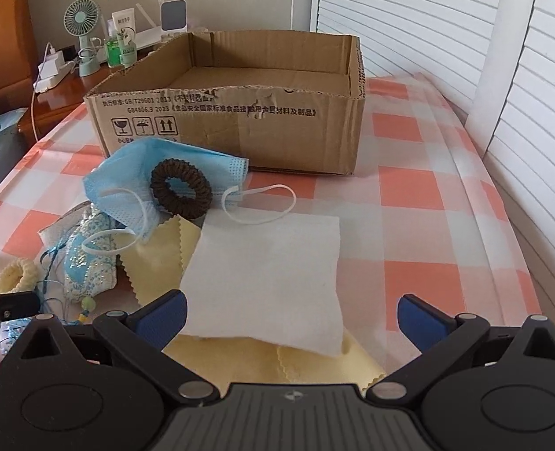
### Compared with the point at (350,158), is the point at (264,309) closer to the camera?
yes

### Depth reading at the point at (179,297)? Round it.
13 centimeters

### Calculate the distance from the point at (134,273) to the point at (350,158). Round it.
19 centimeters

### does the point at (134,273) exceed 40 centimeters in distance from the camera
no

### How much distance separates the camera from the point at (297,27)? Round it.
93 centimeters

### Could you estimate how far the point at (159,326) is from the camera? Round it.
11 centimeters

